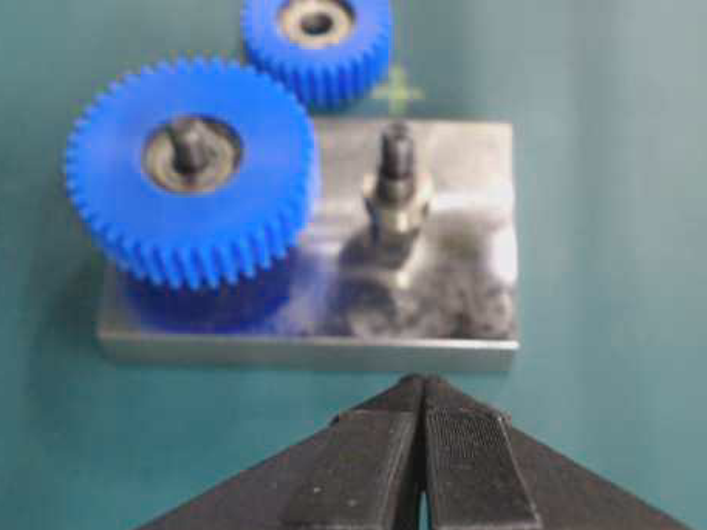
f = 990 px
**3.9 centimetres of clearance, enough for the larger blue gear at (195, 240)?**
no

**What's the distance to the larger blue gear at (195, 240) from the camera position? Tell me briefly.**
In this image, the depth of the larger blue gear at (195, 240) is roughly 31.9 centimetres.

